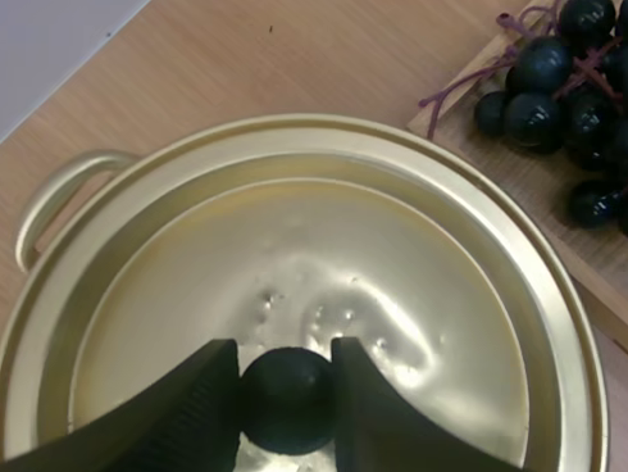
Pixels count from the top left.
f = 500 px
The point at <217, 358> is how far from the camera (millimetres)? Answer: 113
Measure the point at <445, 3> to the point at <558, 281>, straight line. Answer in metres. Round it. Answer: 0.17
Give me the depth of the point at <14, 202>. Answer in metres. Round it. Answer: 0.26
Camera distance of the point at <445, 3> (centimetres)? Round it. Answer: 25
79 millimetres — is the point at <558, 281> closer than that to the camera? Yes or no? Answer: No
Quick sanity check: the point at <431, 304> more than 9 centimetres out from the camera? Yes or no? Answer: Yes
